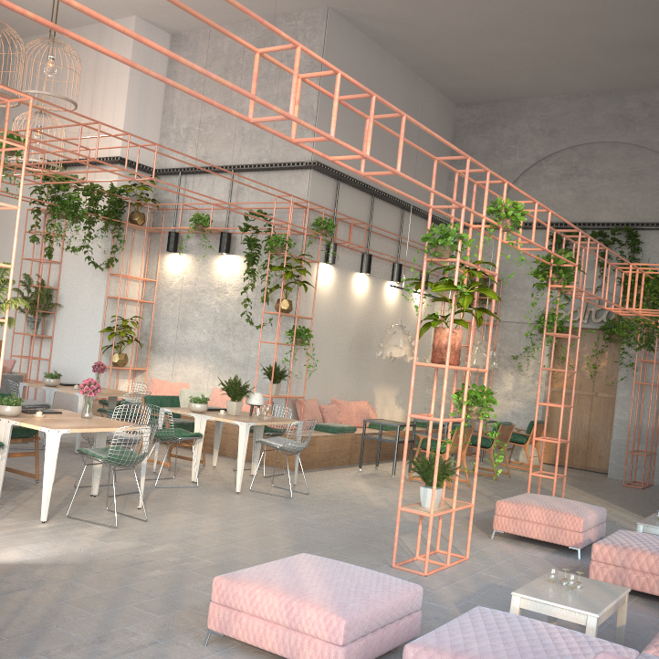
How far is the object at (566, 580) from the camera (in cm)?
518.4
